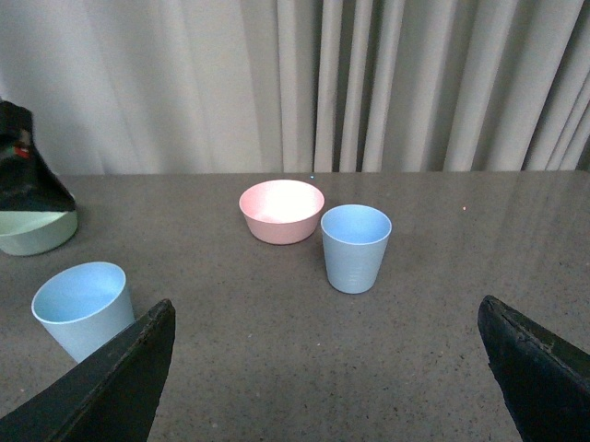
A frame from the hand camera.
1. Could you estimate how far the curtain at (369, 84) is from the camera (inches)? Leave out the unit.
24.1
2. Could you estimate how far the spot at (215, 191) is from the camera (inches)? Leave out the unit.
25.2
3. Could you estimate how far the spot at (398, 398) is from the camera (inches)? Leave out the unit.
12.5
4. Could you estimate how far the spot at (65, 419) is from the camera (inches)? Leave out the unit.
2.4
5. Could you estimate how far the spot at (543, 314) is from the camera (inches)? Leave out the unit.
15.5
